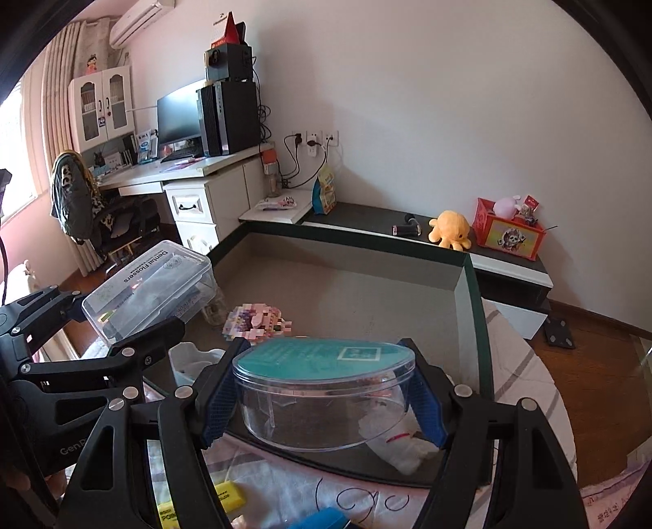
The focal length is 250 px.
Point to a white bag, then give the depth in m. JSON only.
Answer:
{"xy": [399, 444], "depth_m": 0.114}

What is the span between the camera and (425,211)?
1.169 metres

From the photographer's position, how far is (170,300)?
0.129 meters

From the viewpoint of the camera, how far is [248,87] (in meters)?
0.936

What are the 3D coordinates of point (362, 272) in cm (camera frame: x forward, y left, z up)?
(30.4, -5.1, 0.8)

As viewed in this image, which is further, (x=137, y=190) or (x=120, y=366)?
(x=137, y=190)

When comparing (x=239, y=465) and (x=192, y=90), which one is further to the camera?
(x=192, y=90)

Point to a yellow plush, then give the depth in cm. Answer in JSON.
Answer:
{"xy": [450, 229], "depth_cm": 89.2}

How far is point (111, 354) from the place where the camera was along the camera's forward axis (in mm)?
86

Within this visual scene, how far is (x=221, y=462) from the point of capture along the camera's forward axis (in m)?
0.141

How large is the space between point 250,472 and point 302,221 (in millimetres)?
1067

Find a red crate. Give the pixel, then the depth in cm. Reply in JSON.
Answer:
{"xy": [509, 233], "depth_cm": 85.6}

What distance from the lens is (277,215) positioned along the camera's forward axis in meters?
1.099

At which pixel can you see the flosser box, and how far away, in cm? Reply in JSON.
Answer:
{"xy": [151, 284], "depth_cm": 13.1}

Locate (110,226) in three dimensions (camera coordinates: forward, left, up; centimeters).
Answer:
(118.5, 137.6, 34.5)

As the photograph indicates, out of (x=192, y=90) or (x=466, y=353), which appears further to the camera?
(x=192, y=90)

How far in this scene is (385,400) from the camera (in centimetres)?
8.2

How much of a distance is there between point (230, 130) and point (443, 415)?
122.8cm

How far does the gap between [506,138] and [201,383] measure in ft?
4.362

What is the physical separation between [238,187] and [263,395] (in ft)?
3.795

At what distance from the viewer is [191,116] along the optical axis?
1097mm

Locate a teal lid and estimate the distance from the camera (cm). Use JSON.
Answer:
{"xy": [324, 391], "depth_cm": 7.6}
